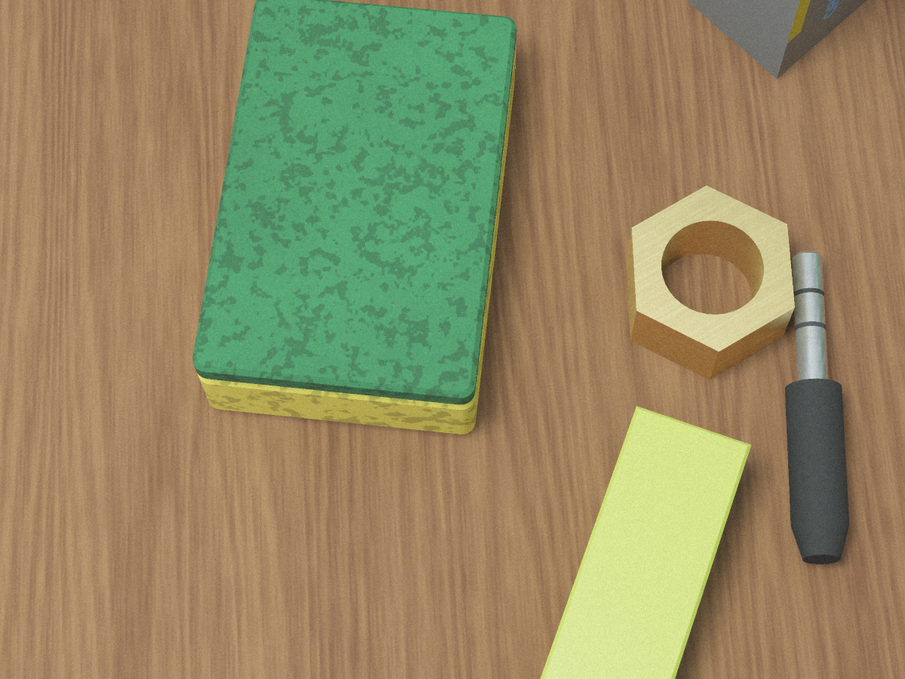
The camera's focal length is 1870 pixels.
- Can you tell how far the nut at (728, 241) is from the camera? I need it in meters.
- Looks like 0.394 m.
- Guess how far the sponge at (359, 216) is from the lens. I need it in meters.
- I'd say 0.379 m.
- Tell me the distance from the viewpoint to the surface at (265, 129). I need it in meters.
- Looks like 0.387 m.
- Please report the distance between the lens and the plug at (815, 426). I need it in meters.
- It's about 0.376 m away.
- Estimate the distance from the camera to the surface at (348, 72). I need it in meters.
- Approximately 0.391 m.
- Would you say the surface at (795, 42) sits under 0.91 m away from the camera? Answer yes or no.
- yes
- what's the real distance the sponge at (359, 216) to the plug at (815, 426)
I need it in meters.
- Around 0.101 m.
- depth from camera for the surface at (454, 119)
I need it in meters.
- Looks like 0.387 m.
